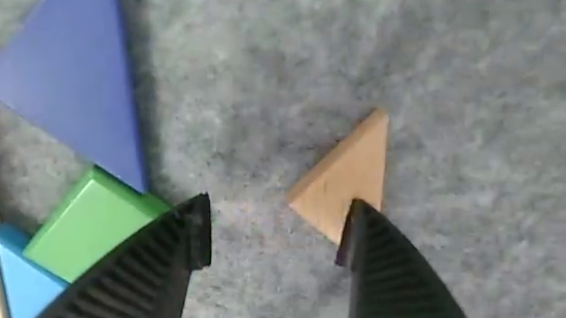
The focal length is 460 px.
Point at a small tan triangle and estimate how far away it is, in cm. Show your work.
Position in the image: (350, 172)
Edge pixels: (330, 151), (380, 205)
Apparent size = sqrt((380 - 330)**2 + (205 - 151)**2) = 74 px
Physical size ~ 2.0 cm
Distance = focal length * physical size / apparent size = 460 * 2.0 / 74 = 12.4 cm
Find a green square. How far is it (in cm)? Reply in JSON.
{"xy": [100, 212], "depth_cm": 12.0}
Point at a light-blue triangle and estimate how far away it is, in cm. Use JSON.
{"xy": [32, 287], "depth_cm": 13.1}
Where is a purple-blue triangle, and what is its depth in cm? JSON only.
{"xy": [62, 73], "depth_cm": 10.6}
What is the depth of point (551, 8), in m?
0.107
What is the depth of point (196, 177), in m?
0.127
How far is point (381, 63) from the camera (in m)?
0.113
